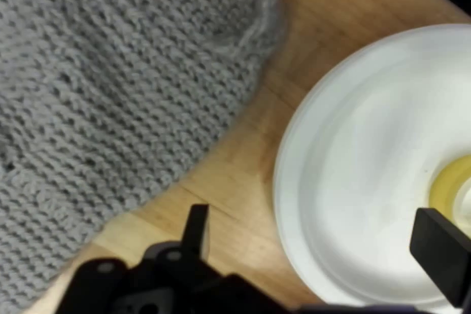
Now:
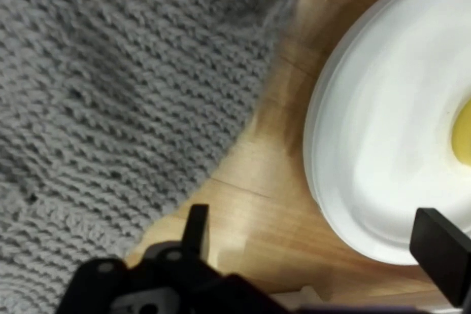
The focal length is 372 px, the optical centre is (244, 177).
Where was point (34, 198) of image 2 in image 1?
[12, 166]
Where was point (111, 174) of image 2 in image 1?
[86, 160]
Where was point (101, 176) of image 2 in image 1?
[76, 159]
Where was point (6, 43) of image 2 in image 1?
[16, 23]
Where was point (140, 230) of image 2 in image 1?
[100, 219]
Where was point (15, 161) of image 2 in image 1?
[1, 128]
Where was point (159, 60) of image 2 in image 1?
[147, 64]
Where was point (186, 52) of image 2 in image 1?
[173, 61]
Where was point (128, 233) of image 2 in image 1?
[89, 220]
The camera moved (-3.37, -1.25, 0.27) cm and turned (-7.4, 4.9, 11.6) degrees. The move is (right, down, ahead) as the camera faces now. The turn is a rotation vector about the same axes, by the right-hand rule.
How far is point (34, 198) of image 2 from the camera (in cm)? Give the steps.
In image 1: (12, 166)
Lens distortion: small
Without the rotation = (12, 166) rotated by (7.4, -4.9, -11.6) degrees = (-38, 169)
Parallax in x = -38 − 34 = -72 px
Pixels from centre = -38 − 244 = -282 px
Depth = (focal length × move right − pixels from centre × move ahead) ÷ parallax = (372 × (-3.37) − (-282) × 0.27) ÷ (-72) = (-1253.64 − (-76.14)) ÷ (-72) = -1177.5 ÷ (-72) = 16.4 cm
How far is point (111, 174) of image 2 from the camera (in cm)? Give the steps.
In image 1: (86, 160)
Lens distortion: small
Without the rotation = (86, 160) rotated by (7.4, -4.9, -11.6) degrees = (40, 147)
Parallax in x = 40 − 111 = -71 px
Pixels from centre = 40 − 244 = -204 px
Depth = (focal length × move right − pixels from centre × move ahead) ÷ parallax = (372 × (-3.37) − (-204) × 0.27) ÷ (-71) = (-1253.64 − (-55.08)) ÷ (-71) = -1198.56 ÷ (-71) = 16.9 cm
